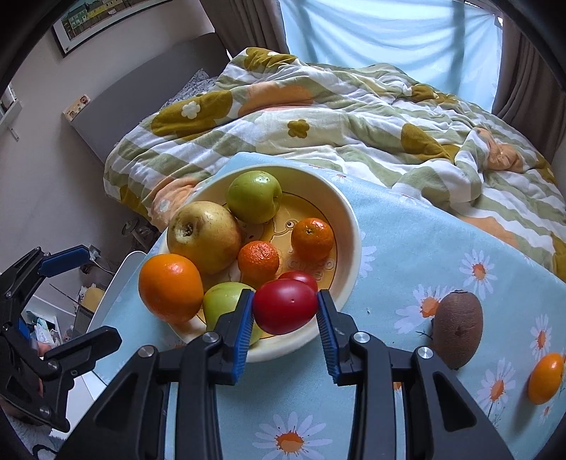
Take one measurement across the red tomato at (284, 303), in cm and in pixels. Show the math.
True size ≈ 2.9 cm
Endpoints: (277, 279), (292, 331)
Size in pixels = sqrt((292 - 277)^2 + (331 - 279)^2) = 54 px
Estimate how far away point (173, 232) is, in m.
0.174
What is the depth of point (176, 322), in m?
0.149
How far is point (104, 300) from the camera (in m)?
0.192
